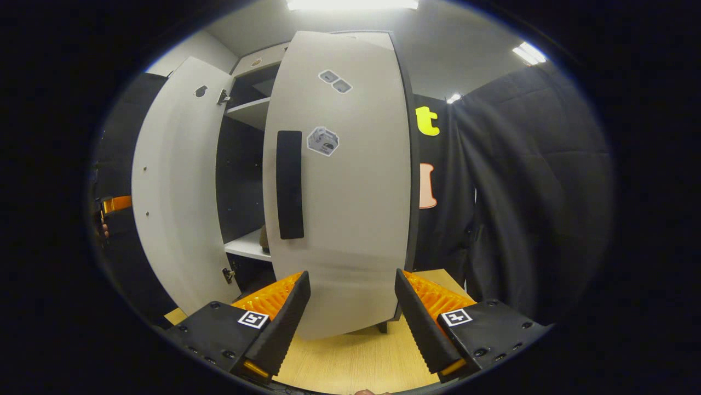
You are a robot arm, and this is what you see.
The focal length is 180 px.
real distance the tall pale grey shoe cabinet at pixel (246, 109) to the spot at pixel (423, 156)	1003 millimetres
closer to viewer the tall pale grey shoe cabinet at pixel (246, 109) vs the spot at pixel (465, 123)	The tall pale grey shoe cabinet at pixel (246, 109)
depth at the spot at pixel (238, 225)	495 millimetres
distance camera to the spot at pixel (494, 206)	722 millimetres
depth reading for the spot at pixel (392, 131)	282 millimetres
